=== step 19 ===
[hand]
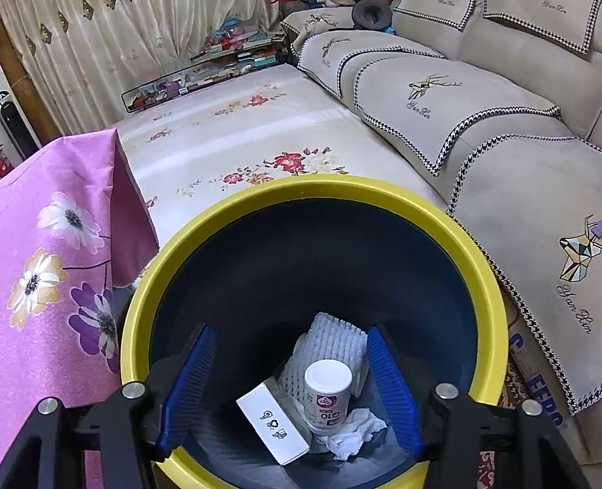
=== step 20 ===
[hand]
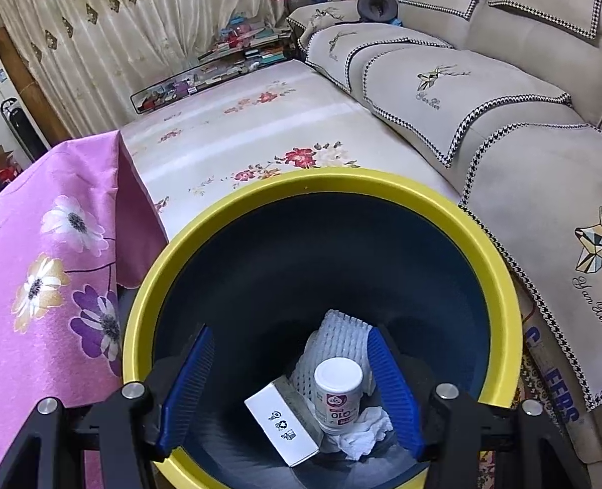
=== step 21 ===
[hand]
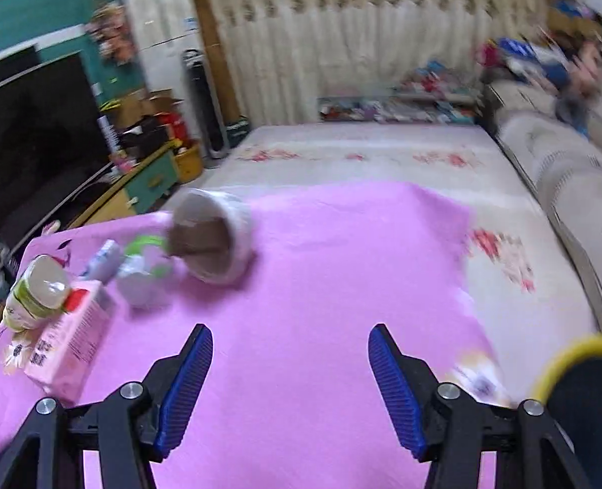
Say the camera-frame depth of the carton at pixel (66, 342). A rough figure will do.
0.2 metres
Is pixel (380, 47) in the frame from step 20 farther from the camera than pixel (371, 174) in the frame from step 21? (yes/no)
no
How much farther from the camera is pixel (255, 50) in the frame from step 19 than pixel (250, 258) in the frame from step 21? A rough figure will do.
1.7 metres
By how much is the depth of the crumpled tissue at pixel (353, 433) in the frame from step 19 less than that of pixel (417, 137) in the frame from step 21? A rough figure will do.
1.5 metres
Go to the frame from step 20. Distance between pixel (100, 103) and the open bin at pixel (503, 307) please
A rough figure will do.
2.9 metres
